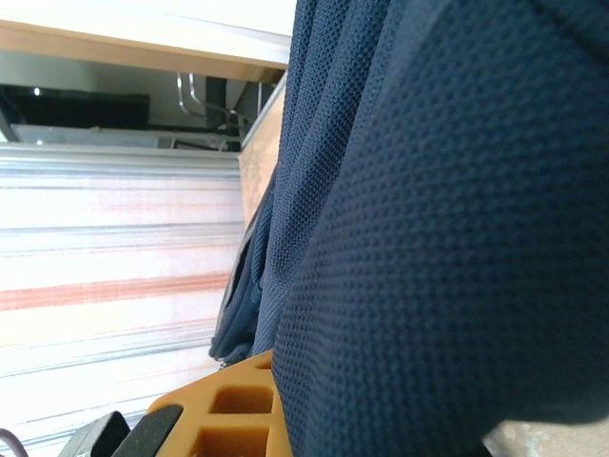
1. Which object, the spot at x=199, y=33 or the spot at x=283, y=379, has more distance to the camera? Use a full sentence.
When the spot at x=199, y=33 and the spot at x=283, y=379 are compared by camera distance, the farther is the spot at x=199, y=33.
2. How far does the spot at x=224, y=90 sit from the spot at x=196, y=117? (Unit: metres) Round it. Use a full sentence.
The direct distance between the spot at x=196, y=117 and the spot at x=224, y=90 works out to 0.62 metres.
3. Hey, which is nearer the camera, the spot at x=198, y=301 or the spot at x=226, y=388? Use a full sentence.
Between the spot at x=198, y=301 and the spot at x=226, y=388, the one closer to the camera is the spot at x=226, y=388.
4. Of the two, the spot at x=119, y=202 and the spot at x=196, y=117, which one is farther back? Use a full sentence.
Between the spot at x=119, y=202 and the spot at x=196, y=117, the more distant from the lens is the spot at x=196, y=117.
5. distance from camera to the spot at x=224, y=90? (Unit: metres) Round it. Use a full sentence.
The spot at x=224, y=90 has a depth from the camera of 2.55 metres.
